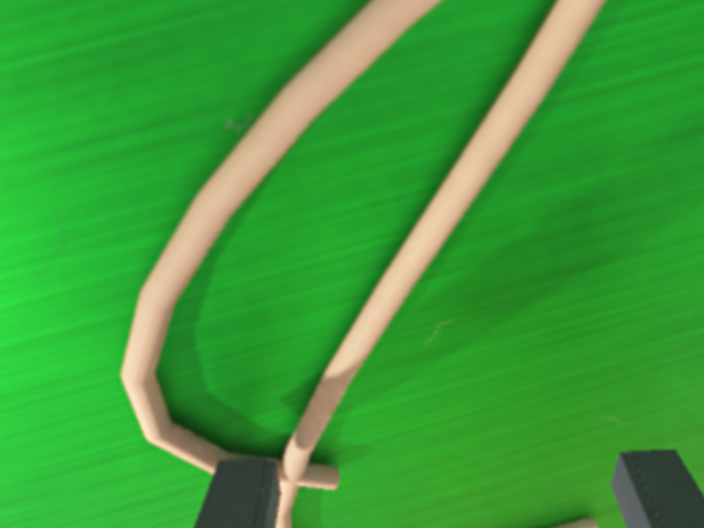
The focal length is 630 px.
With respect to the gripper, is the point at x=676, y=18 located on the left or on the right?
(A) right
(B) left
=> A
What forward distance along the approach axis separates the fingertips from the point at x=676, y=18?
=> 0.7 cm
